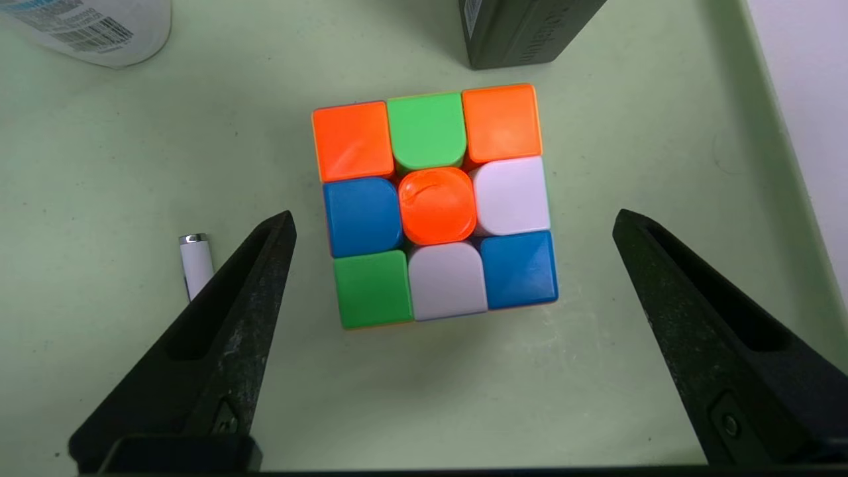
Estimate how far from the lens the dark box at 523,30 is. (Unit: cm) The dark box at 523,30 sits about 12.8 cm away.
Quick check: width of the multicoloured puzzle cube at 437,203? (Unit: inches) Roughly 2.1 in.
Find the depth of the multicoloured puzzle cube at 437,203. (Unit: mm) I'd say 101 mm.
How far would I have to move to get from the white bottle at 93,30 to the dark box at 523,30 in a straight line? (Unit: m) Straight line: 0.130 m.
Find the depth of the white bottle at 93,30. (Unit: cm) Approximately 12.8 cm.
